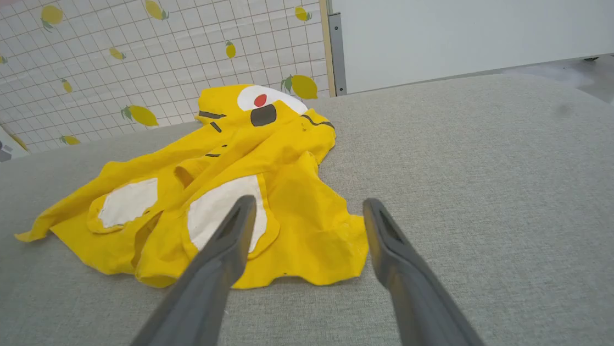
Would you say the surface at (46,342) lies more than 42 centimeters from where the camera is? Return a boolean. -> False
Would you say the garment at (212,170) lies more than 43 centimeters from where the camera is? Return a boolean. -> False
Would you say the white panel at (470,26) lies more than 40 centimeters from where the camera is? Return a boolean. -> True
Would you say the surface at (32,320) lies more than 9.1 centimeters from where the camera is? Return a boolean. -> True
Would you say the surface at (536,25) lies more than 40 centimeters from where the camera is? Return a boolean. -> True
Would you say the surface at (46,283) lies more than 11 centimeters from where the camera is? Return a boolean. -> True
